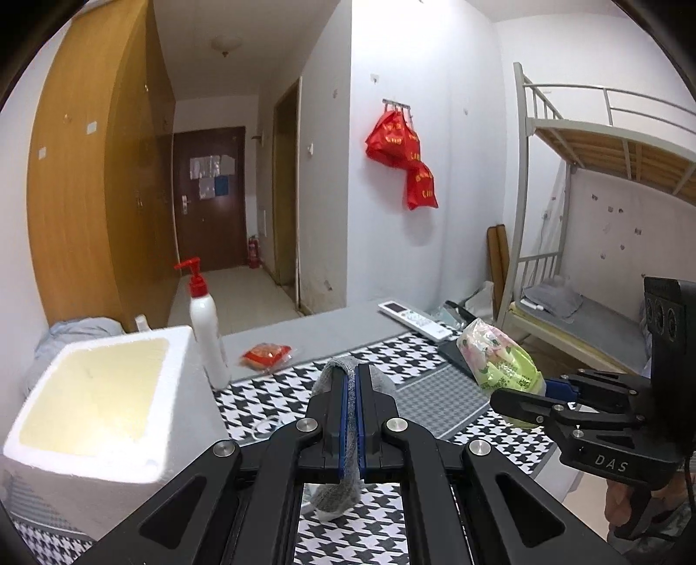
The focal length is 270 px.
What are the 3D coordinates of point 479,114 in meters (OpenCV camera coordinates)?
(1.019, -1.487, 1.548)

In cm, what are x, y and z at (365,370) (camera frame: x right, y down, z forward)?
(0.7, 2.9, 11.2)

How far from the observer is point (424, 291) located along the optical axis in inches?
73.10

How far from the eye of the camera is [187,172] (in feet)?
9.235

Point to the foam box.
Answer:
(100, 404)

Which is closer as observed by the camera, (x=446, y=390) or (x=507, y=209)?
(x=446, y=390)

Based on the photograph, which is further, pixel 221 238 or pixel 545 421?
pixel 221 238

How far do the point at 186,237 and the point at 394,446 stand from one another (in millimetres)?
3932

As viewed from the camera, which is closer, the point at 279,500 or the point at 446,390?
the point at 279,500

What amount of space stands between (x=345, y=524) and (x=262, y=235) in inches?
137.46

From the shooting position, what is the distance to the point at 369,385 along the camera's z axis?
0.332 feet

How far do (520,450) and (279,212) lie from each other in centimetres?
278.9

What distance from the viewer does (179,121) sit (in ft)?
8.026

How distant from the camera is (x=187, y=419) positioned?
149 millimetres

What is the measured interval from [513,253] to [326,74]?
158.2 cm

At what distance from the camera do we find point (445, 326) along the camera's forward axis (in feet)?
1.863

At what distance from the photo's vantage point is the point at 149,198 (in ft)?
5.581

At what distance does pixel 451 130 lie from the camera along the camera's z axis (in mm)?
1486
